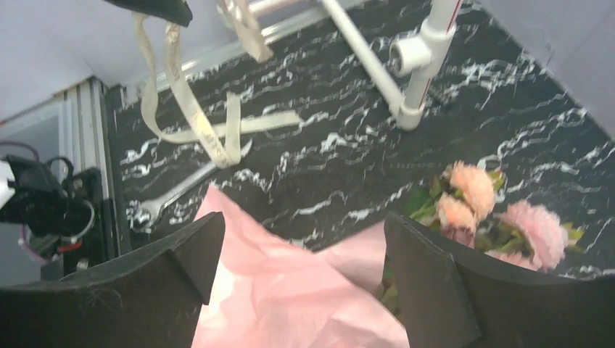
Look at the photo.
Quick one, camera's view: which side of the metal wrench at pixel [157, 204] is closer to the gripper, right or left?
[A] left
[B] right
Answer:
B
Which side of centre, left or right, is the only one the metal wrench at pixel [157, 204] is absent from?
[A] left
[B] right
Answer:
B
